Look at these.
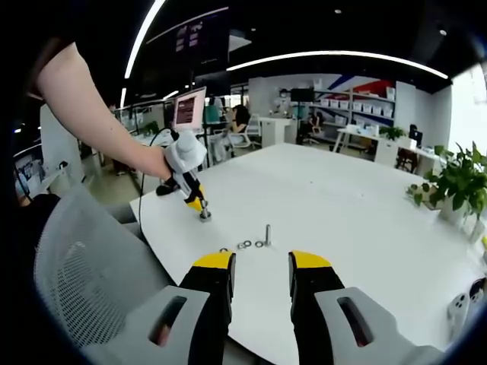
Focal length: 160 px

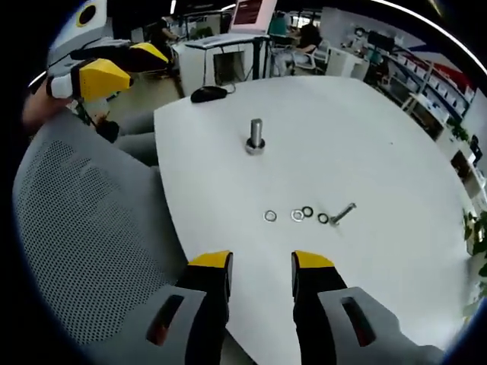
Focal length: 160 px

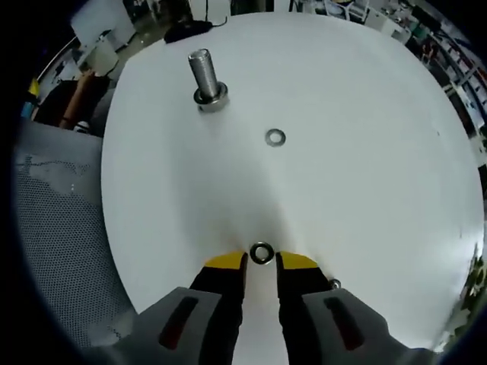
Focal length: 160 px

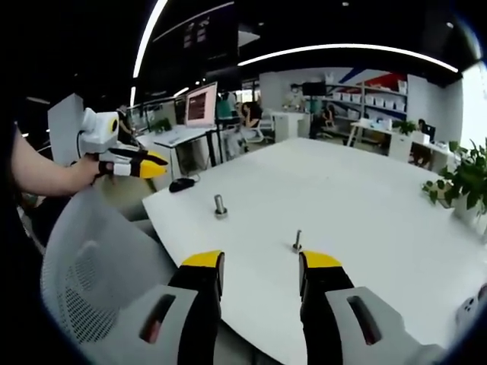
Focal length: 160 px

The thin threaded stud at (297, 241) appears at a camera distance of 31.2 centimeters.
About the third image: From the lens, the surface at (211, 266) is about 8.3 centimeters away.
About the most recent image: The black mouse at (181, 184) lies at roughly 59.6 centimeters from the camera.
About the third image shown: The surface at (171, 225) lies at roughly 12.9 centimeters from the camera.
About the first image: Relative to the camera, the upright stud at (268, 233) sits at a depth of 33.3 centimeters.
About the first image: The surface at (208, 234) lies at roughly 37.7 centimeters from the camera.
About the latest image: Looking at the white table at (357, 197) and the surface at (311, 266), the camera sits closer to the surface at (311, 266).
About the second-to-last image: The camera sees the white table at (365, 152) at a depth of 14.3 centimeters.
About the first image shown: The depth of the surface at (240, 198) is 53.0 centimeters.
